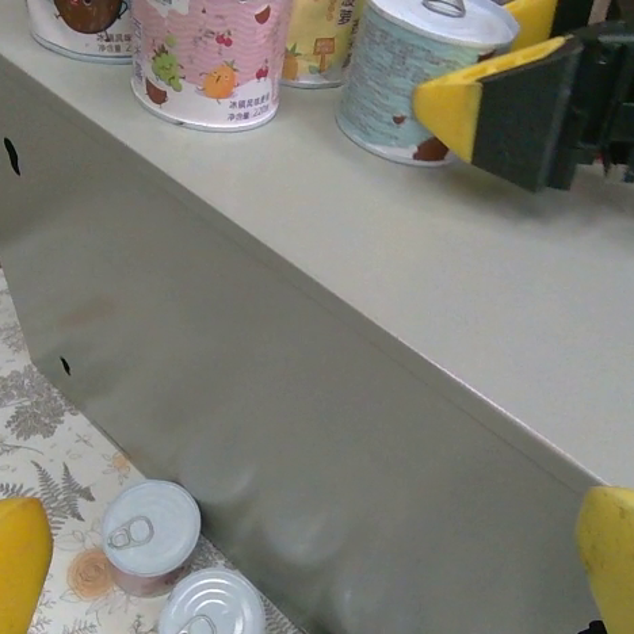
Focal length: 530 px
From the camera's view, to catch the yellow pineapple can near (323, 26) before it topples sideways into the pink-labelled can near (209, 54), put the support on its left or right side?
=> left
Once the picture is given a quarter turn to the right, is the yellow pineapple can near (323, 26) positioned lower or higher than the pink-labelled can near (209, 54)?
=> lower
